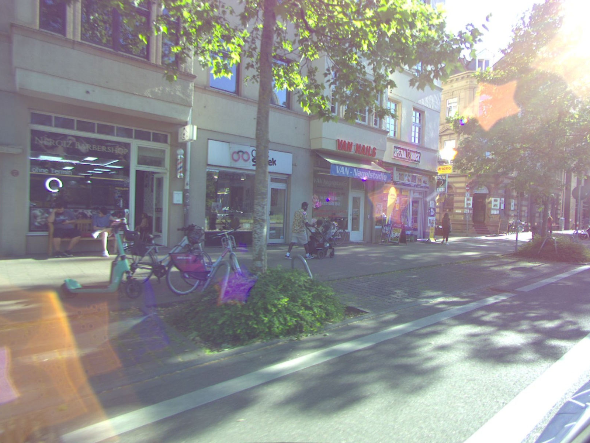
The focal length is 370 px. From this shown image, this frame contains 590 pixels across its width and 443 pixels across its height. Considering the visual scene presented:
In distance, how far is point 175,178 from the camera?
10.9 meters

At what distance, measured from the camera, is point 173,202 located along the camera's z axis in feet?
35.5

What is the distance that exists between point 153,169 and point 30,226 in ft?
11.0

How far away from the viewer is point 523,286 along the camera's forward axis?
28.0 ft

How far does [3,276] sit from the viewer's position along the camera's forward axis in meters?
6.48

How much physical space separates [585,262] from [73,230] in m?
16.6

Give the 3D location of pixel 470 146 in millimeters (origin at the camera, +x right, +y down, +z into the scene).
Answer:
(7711, -3186, 16222)

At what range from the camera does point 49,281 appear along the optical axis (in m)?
6.46

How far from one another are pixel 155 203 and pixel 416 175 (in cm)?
1343

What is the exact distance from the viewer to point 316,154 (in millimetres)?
14614

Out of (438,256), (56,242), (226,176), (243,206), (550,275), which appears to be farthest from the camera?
(226,176)

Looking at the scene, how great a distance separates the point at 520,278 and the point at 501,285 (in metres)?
1.51

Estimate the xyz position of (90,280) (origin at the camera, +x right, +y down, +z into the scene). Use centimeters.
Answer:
(-371, 103, 657)

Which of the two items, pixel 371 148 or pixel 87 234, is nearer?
pixel 87 234

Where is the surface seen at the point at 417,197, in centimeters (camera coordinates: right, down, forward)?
(689, -131, 2070)

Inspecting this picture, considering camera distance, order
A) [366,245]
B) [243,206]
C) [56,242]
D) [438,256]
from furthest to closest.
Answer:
[243,206]
[366,245]
[438,256]
[56,242]

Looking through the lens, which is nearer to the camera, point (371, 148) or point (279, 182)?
point (279, 182)

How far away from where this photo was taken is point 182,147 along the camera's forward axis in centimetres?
1095

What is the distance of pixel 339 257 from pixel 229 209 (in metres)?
7.69

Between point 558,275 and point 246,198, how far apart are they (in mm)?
11656

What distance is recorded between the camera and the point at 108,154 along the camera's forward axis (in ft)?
32.1

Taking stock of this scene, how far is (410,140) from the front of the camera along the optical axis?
18.7 metres

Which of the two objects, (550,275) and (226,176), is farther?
(226,176)
